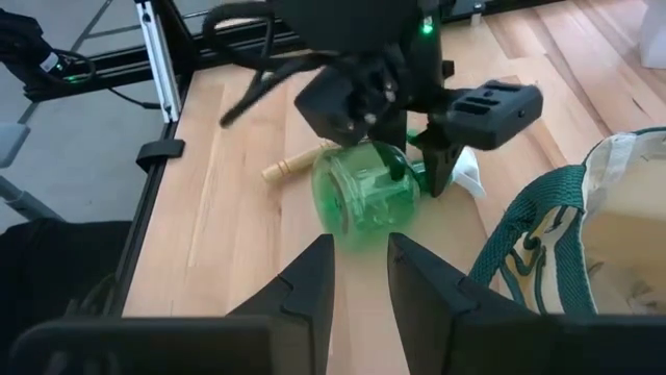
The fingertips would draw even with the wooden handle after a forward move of 24.6cm.
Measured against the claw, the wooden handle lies left.
